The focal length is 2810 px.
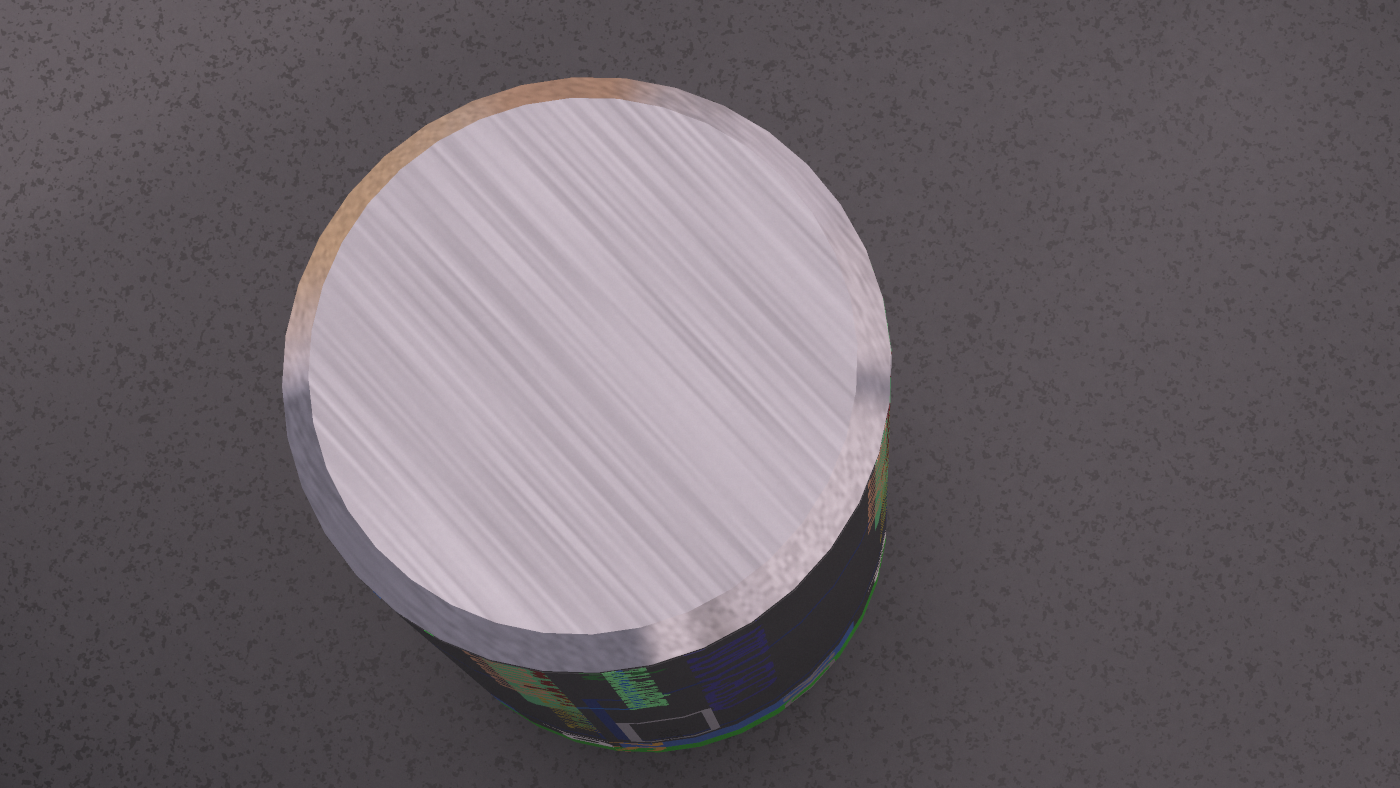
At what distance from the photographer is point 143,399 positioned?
0.453 meters

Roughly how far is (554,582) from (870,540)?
0.209 feet

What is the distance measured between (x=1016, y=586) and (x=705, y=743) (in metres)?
0.055

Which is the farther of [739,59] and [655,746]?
[739,59]

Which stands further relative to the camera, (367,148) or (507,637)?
(367,148)

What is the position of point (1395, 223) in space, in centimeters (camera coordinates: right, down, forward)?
(11.0, -2.7, 44.7)

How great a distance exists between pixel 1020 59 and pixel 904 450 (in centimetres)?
6.7

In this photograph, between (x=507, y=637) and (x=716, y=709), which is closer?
(x=507, y=637)

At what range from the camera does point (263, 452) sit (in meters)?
0.450

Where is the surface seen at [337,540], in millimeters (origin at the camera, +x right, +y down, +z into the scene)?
(-43, 18, 337)

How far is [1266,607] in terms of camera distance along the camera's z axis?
1.427ft

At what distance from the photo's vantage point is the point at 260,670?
1.450 feet

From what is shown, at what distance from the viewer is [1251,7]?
1.496 ft

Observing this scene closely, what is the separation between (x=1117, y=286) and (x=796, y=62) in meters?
0.064

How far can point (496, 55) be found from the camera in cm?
46.2

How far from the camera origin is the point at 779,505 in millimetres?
331

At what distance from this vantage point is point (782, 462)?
0.332 meters
